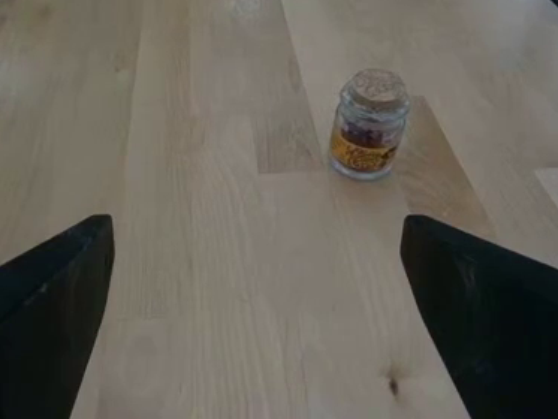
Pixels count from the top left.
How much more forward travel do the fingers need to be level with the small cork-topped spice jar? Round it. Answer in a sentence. Along the tool axis, the small cork-topped spice jar sits beyond the tool tip by 6 inches.
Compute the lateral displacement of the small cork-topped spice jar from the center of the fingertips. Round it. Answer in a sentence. Centering the tool tip on the small cork-topped spice jar calls for a sideways translation of 3 inches to the right.
